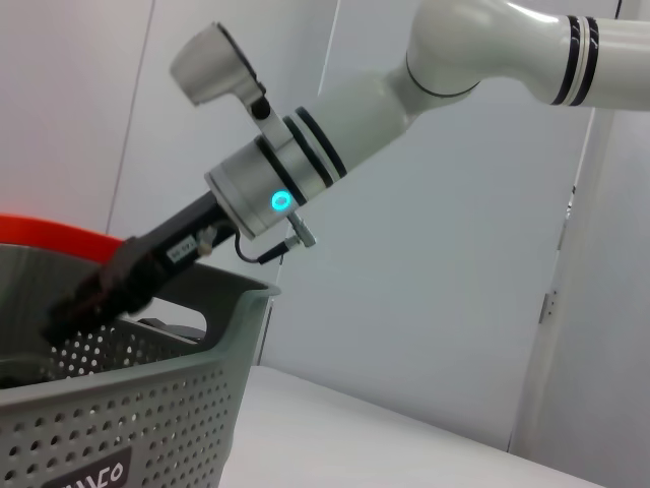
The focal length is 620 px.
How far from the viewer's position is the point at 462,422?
0.893 metres

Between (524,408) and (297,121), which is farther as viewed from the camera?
(524,408)

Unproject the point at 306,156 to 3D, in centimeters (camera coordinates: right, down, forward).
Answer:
(-0.8, -5.8, 39.1)

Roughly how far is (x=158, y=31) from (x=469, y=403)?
0.637 m

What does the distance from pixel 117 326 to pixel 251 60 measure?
41.3 cm

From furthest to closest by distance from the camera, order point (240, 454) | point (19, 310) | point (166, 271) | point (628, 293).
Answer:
point (628, 293) > point (240, 454) > point (19, 310) > point (166, 271)

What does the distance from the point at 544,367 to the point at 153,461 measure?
0.678 meters

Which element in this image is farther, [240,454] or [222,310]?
[240,454]

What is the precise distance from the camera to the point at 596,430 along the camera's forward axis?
861 millimetres

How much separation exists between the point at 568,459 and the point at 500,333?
0.643 feet

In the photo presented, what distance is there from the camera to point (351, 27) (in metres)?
0.957

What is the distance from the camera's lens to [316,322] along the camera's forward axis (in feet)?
3.164

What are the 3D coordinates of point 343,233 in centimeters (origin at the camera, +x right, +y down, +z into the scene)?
(3.9, -2.3, 95.5)

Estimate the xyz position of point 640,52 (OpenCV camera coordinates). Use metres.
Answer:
(0.189, -0.115, 0.367)

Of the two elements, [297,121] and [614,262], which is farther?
[614,262]

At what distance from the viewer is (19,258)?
51.9 centimetres

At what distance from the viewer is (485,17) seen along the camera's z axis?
0.350 metres

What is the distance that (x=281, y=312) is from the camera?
98.2cm

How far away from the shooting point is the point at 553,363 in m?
0.879

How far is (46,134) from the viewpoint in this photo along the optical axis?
53.4 centimetres

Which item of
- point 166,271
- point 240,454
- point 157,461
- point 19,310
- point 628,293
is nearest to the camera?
point 157,461

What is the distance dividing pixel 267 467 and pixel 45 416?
38.8cm

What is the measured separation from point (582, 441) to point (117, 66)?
0.762m
